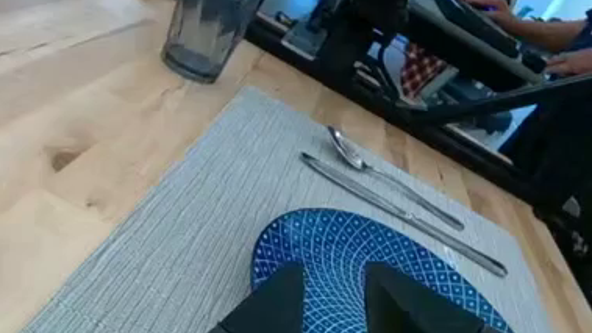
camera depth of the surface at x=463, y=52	107.6cm.
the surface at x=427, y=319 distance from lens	7.6cm.
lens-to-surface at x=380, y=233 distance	40.8cm.
